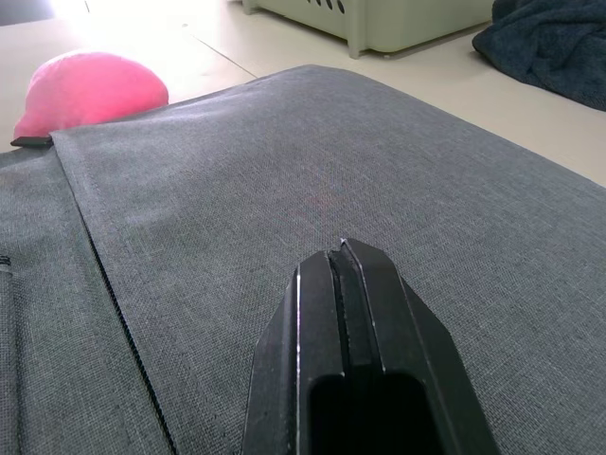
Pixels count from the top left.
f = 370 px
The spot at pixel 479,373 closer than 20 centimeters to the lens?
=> Yes
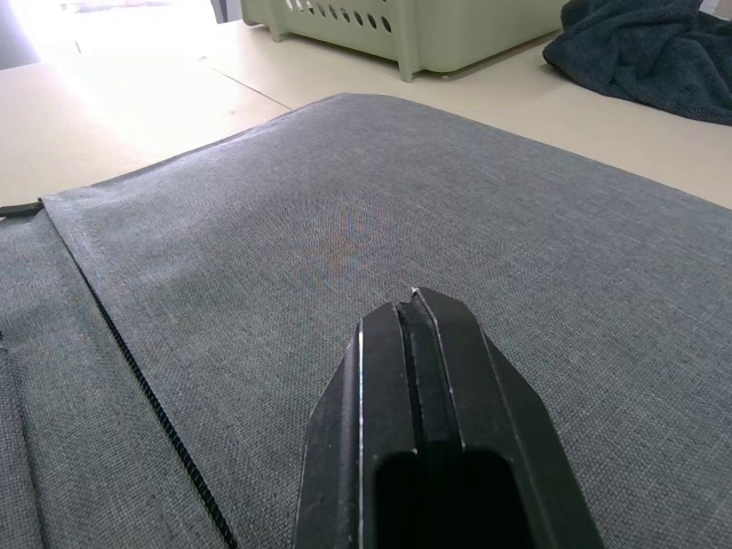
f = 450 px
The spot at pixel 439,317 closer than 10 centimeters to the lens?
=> Yes
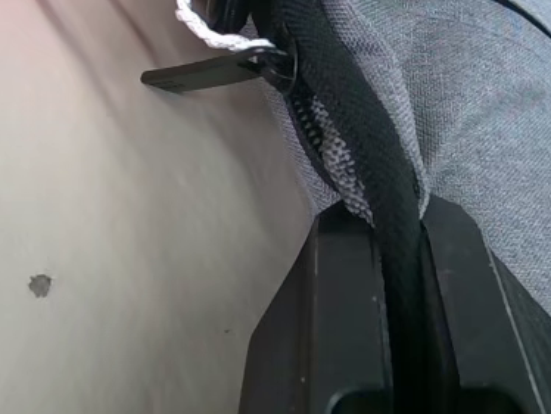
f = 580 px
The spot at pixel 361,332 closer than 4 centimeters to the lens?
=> No
